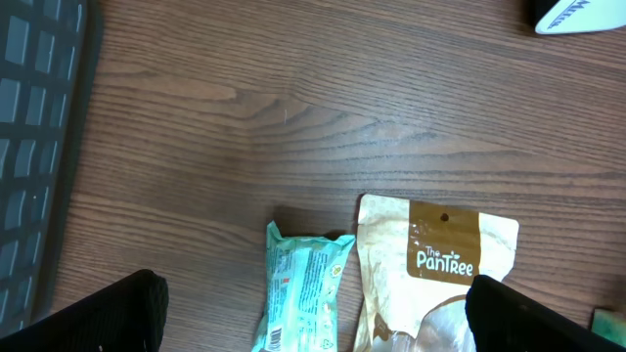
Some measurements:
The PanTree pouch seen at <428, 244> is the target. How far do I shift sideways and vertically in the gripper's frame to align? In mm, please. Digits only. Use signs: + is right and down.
(100, 101)
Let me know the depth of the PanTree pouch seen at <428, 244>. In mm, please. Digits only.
274
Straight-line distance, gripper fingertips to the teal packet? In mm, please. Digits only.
176
